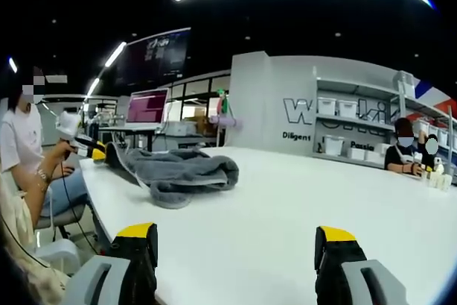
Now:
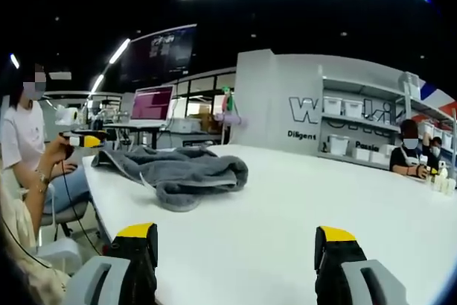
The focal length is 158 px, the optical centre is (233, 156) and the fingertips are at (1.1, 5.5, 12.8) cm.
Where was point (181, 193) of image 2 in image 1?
[173, 191]
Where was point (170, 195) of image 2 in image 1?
[163, 193]
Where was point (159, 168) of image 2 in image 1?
[153, 169]
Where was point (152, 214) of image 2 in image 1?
[147, 212]
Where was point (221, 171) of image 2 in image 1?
[212, 170]
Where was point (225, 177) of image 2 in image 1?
[216, 177]
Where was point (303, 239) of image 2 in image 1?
[300, 239]
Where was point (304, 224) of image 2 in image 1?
[301, 225]
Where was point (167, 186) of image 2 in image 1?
[161, 185]
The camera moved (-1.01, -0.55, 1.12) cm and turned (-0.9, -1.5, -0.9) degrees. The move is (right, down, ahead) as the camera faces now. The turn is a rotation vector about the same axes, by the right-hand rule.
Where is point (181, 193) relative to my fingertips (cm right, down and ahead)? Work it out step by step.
Same point in image 1: (173, 191)
Lens distortion: small
Corrected for the turn = (173, 191) rotated by (0.9, 1.5, 0.9) degrees = (177, 187)
Shift in y = 187 - 193 = -6 px, too small to triangulate
Depth ≈ 25.8 cm
Right of the camera ≈ -9.1 cm
Down from the camera ≈ 6.5 cm
Offset = (right, down, depth) - fingertips = (-9.1, 6.5, 25.8) - (1.1, 5.5, 12.8) = (-10.2, 1.0, 13.0) cm
Between the fingers? no
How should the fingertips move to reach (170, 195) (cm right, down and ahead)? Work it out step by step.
Same point in image 1: (163, 193)
Lens distortion: small
Corrected for the turn = (163, 193) rotated by (0.9, 1.5, 0.9) degrees = (168, 189)
Shift in y = 189 - 195 = -6 px, too small to triangulate
Depth ≈ 23.7 cm
Right of the camera ≈ -10.2 cm
Down from the camera ≈ 6.3 cm
Offset = (right, down, depth) - fingertips = (-10.2, 6.3, 23.7) - (1.1, 5.5, 12.8) = (-11.3, 0.8, 10.9) cm
Between the fingers? no
